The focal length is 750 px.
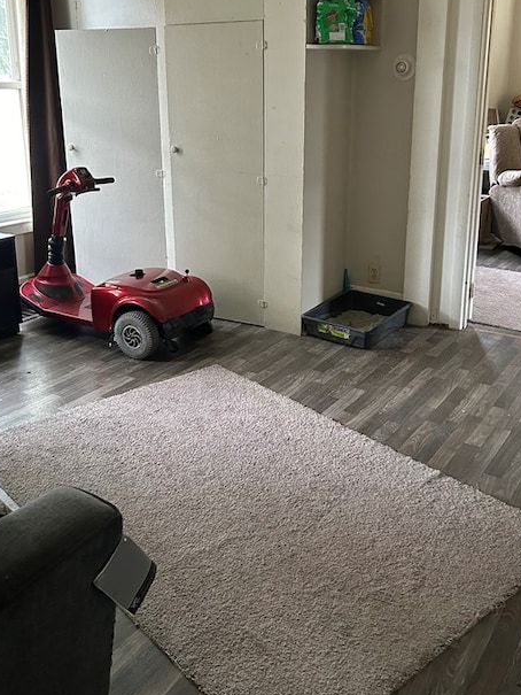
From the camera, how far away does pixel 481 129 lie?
4.02 metres

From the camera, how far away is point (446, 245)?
14.0 feet

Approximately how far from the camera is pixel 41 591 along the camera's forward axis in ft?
4.71

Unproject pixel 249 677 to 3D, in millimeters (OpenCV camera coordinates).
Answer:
(-29, 842, 1960)

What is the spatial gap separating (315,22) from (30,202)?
2343 millimetres

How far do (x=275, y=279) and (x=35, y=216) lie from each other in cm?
177

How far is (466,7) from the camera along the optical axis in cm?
381

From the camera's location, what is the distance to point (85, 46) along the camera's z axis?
4.47 m

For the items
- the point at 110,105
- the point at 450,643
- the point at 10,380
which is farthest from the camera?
the point at 110,105

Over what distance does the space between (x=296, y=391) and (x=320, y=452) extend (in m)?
0.62

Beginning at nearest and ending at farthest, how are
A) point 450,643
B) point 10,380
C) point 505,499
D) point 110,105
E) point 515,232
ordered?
point 450,643 → point 505,499 → point 10,380 → point 110,105 → point 515,232

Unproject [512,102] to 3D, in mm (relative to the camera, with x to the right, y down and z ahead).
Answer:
(2553, -2480, 7520)

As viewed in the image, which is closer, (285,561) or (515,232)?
(285,561)

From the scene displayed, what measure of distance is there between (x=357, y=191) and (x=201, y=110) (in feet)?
3.44

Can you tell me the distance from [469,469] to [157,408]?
1.38 m

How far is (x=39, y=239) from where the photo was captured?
4.95m

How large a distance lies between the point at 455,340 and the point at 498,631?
2305mm

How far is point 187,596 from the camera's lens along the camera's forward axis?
2.23 meters

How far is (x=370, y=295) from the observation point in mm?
4571

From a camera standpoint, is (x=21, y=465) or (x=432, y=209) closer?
(x=21, y=465)

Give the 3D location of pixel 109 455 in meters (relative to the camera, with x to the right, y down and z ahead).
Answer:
(-0.60, 0.43, 3.00)

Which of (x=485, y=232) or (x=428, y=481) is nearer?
(x=428, y=481)

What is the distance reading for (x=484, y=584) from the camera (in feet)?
7.52
